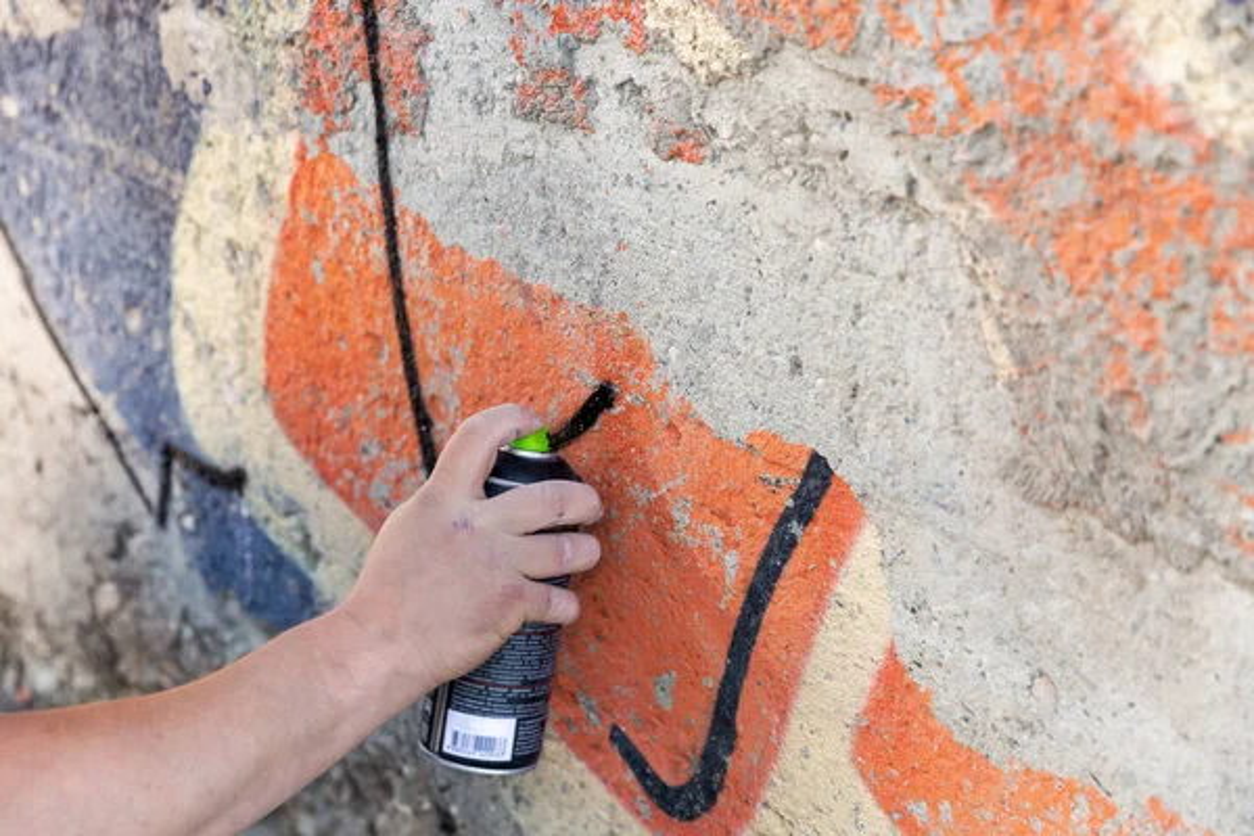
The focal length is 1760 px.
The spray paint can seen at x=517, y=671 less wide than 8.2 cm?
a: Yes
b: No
a: Yes
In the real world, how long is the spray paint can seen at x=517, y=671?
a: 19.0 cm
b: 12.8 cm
a: 19.0 cm
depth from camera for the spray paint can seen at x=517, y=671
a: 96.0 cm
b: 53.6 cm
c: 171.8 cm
a: 96.0 cm
